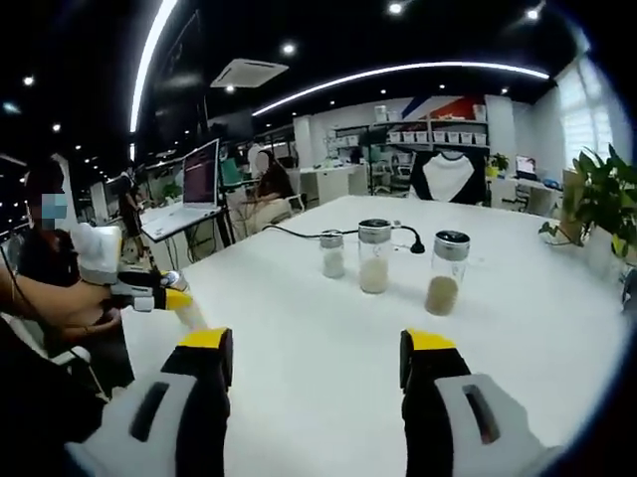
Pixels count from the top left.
Camera distance of point x=236, y=74, in millimetres? Tell me briefly.
Roughly 2232 millimetres from the viewpoint.
How far into the scene is point x=222, y=86, counting from the camera, in millimetres? Tell me briefly.
Approximately 2597 millimetres.
Is point x=413, y=141 more than 7000 millimetres from where the picture was taken? (Y/N)
N
Tell me the distance from the viewpoint to point x=397, y=369. Use millimetres. Tell me briefly.
Maybe 204 millimetres.
What depth would a depth sensor at the camera report for point x=488, y=313, in millimetres? Tell me briefly.
Around 238 millimetres.
What's the spatial distance between point x=403, y=284 and point x=397, y=369, in millimetres? Tell me briefly.
About 189 millimetres.
How far does point x=403, y=284 lie from the point of view of this shot, in millimetres? Tell me briefly.
About 366 millimetres from the camera.
What distance is point x=368, y=287 from the camera at, in millimetres? Tell me briefly.
About 356 millimetres.
